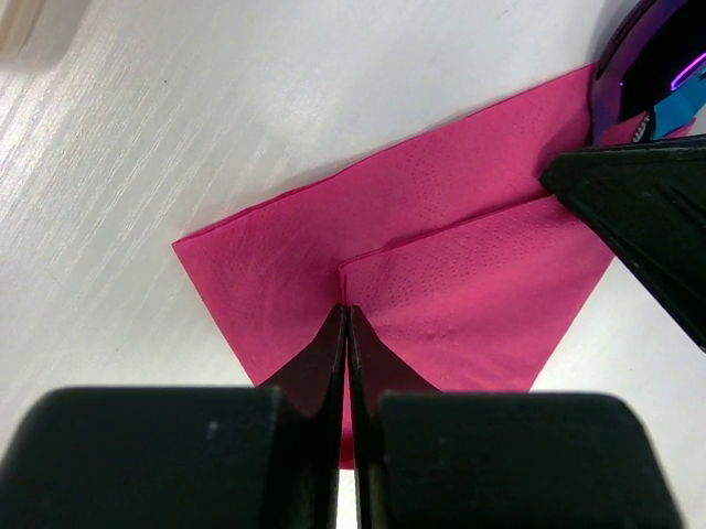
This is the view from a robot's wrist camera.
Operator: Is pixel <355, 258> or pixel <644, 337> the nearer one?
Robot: pixel <355, 258>
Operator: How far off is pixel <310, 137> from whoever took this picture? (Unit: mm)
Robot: 135 millimetres
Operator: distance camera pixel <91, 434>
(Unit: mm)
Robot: 32 millimetres
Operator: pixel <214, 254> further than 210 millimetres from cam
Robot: no
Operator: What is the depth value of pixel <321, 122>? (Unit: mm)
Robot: 134 millimetres
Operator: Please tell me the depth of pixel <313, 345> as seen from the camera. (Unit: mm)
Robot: 109 millimetres
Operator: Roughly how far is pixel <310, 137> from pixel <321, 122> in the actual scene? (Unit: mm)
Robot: 6 millimetres
